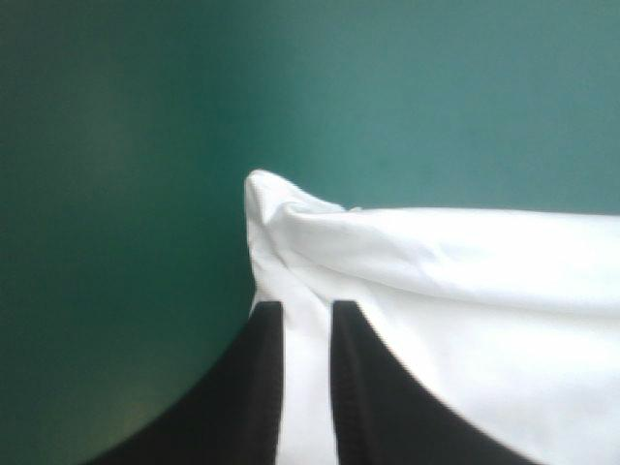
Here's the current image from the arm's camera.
Query: does the spot at (48, 116) sit further than 7 inches away from the lens
Yes or no?
Result: yes
Query: In terms of depth, which comes first from the camera: the spot at (244, 34) or the spot at (256, 431)?
Result: the spot at (256, 431)
Query: How far is the spot at (140, 346) from me, looking through this camera? No need to be exact.
Result: approx. 10 inches
Query: need distance the spot at (140, 346) to the spot at (256, 431)
No need to be exact.
Result: approx. 9 inches
